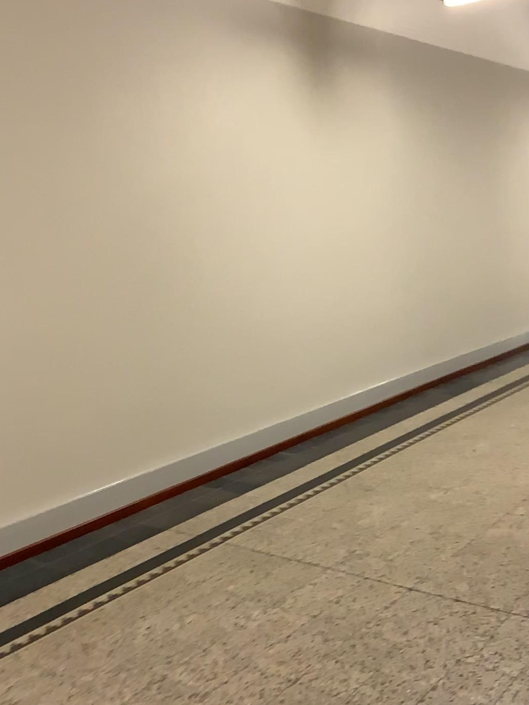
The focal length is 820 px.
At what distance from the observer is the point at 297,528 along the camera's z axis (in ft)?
13.4

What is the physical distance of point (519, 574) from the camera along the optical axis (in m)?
3.37

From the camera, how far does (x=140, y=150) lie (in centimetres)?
459

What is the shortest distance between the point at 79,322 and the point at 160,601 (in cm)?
157

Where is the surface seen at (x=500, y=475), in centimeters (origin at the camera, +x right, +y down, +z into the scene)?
(134, 70, 465)

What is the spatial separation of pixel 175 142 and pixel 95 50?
711mm

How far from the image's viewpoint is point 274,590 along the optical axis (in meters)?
3.43

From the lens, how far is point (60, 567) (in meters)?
3.83

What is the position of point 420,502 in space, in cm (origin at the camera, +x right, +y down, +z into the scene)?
(82, 79, 434)

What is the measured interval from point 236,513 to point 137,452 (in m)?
0.69

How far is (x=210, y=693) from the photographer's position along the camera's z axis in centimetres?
269

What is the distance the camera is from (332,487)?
4.71 meters

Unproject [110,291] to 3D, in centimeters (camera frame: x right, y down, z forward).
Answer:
(-84, -33, 444)

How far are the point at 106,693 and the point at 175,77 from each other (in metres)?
3.44

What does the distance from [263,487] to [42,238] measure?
1.88 m

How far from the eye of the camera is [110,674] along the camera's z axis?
9.37ft

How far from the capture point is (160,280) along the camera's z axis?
15.5ft

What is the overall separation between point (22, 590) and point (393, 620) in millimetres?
1629
